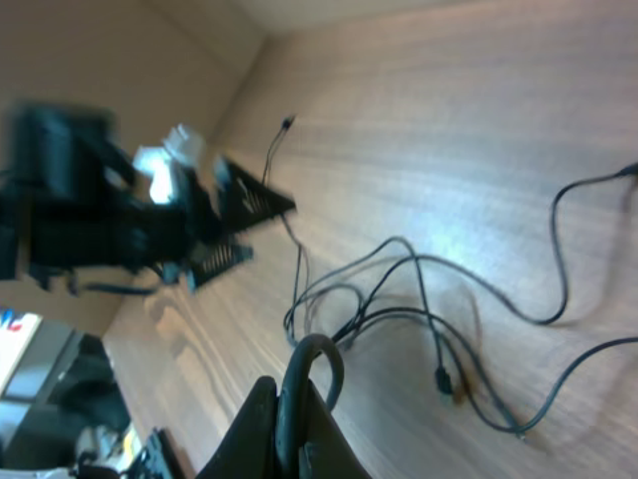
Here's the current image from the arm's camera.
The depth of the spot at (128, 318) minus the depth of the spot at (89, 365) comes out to -1.381 meters.
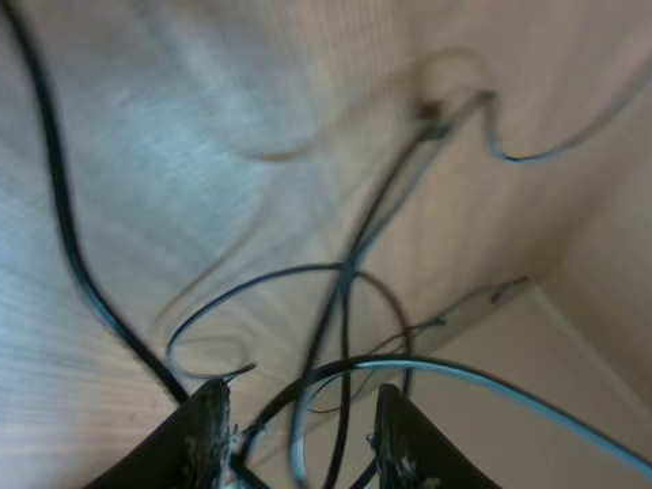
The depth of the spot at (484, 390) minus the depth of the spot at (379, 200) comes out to 0.666 meters.
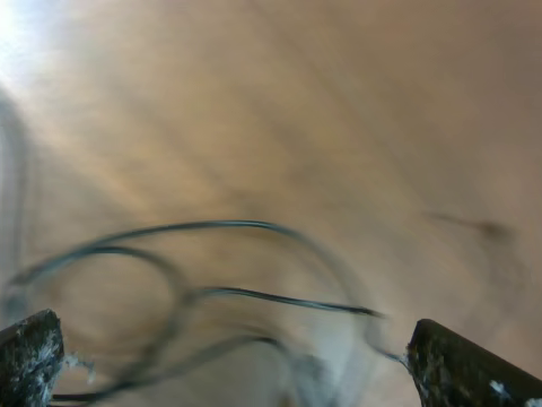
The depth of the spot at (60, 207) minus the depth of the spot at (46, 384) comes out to 0.105 meters.
